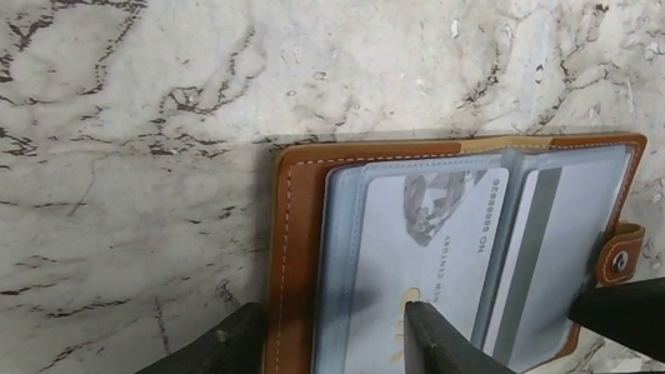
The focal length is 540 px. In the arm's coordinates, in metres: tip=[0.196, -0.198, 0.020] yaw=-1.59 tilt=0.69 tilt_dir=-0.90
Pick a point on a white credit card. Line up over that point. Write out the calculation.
White credit card: pixel (429, 227)
Where the gripper would land: (325, 306)
Gap right in the image ~ 0.036 m
Gap up in the image ~ 0.016 m
Image right, in the arm's axes = (cos(yaw), sin(yaw)) = (cos(-1.59), sin(-1.59)) = (-0.019, -1.000)
Image up, in the arm's axes = (-sin(yaw), cos(yaw)) = (1.000, -0.019)
Move = gap right * image right + gap up * image up = 0.036 * (-0.019, -1.000) + 0.016 * (1.000, -0.019) = (0.015, -0.036) m
Target = tip + move = (0.196, -0.198) + (0.015, -0.036) = (0.211, -0.234) m
Length of the move = sqrt(0.015**2 + (-0.036)**2) = 0.039 m
Lined up before moving (within 0.02 m)? 0.039 >= 0.02, so no
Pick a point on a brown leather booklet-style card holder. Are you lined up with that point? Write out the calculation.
Brown leather booklet-style card holder: pixel (308, 163)
Where the gripper would land: (325, 306)
Gap right in the image ~ -0.003 m
Gap up in the image ~ 0.042 m
Image right, in the arm's axes = (cos(yaw), sin(yaw)) = (cos(-1.59), sin(-1.59)) = (-0.019, -1.000)
Image up, in the arm's axes = (-sin(yaw), cos(yaw)) = (1.000, -0.019)
Move = gap right * image right + gap up * image up = -0.003 * (-0.019, -1.000) + 0.042 * (1.000, -0.019) = (0.042, 0.002) m
Target = tip + move = (0.196, -0.198) + (0.042, 0.002) = (0.238, -0.196) m
Length of the move = sqrt(0.042**2 + 0.002**2) = 0.042 m
Lined up (within 0.02 m)? 0.042 >= 0.02, so no
